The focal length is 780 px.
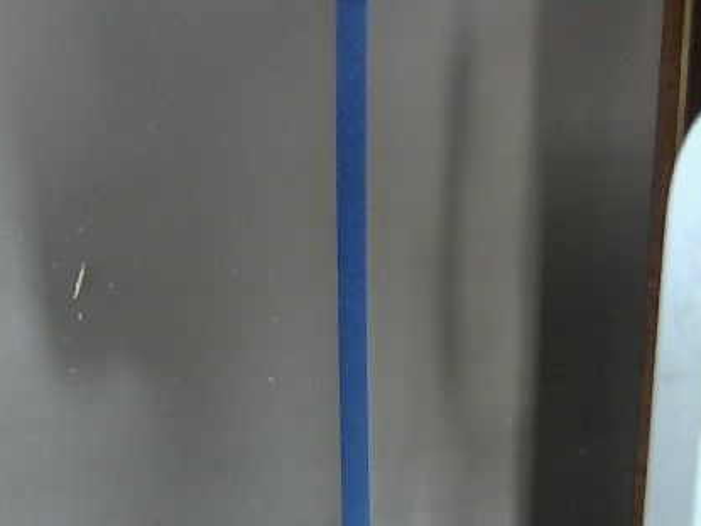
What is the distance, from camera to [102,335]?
0.239 metres

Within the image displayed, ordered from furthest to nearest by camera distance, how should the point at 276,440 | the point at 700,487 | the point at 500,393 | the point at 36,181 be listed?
1. the point at 500,393
2. the point at 276,440
3. the point at 36,181
4. the point at 700,487

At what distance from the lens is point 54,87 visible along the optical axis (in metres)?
0.228

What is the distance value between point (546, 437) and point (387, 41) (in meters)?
0.153

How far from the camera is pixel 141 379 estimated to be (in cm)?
24.4

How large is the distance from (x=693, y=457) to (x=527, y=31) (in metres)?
0.177

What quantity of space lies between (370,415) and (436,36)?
128mm

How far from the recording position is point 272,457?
0.850 ft

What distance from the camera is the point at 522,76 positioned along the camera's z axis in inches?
10.61

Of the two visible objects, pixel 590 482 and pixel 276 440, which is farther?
pixel 590 482

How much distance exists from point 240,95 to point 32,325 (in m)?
0.093

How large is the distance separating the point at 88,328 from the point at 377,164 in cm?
10.4

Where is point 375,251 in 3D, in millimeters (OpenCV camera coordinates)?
(8, -4, 261)

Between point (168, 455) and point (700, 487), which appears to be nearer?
point (700, 487)

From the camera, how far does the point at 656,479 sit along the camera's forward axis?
0.451 feet

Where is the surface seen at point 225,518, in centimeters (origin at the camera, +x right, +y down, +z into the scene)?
(-4.1, 8.5, 25.7)

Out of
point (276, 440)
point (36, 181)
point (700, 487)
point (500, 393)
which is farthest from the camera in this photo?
point (500, 393)

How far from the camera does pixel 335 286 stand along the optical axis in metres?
0.259

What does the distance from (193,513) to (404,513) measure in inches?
2.92

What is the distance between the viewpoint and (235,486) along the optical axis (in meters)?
0.257

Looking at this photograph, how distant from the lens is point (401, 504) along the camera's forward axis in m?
0.275

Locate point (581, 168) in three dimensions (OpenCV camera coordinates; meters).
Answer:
(0.083, -0.034, 0.280)

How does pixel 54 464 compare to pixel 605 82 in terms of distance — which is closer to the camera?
pixel 54 464
